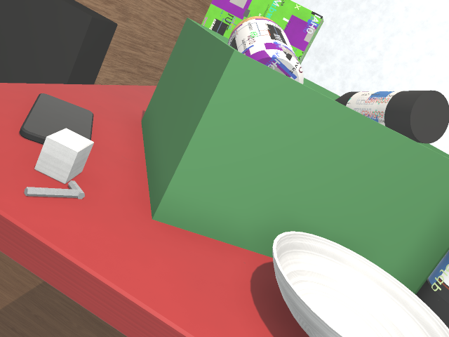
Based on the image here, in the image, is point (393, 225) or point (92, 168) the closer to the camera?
point (92, 168)

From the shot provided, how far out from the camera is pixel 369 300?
42.6 centimetres

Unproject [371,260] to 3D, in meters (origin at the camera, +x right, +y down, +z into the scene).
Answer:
(0.164, 0.102, 0.478)

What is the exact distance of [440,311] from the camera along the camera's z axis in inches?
17.92

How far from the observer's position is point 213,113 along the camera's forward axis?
0.370 meters

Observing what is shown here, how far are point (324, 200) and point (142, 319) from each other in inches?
8.77

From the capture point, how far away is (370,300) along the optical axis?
426 millimetres

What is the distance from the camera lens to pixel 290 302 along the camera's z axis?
0.322 m

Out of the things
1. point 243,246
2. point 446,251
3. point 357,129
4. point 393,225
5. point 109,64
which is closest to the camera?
point 357,129

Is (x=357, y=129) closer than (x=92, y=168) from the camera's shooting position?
Yes

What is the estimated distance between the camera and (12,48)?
196.5 cm

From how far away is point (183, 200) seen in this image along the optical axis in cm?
39.8

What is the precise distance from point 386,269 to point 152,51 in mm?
3318

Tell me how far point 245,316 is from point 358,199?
0.599ft

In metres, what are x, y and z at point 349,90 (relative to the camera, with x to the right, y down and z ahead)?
(0.913, -0.570, 3.126)

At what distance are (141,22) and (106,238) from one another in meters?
3.233

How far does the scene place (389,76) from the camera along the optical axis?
2966 mm
